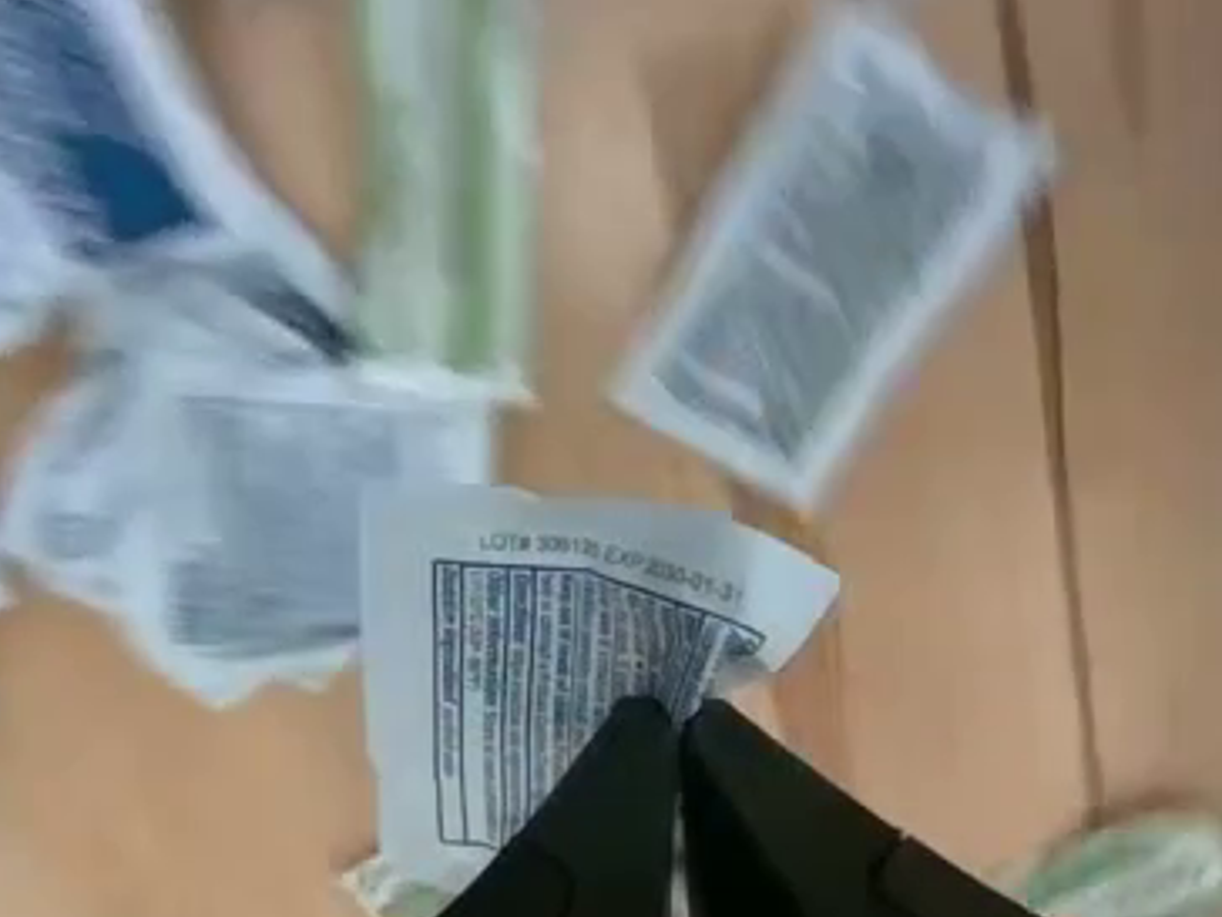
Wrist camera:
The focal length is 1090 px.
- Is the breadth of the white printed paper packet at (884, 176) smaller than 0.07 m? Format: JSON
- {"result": true}
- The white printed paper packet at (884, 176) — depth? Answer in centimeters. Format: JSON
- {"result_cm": 13.9}
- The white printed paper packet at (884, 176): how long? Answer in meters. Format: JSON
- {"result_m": 0.056}
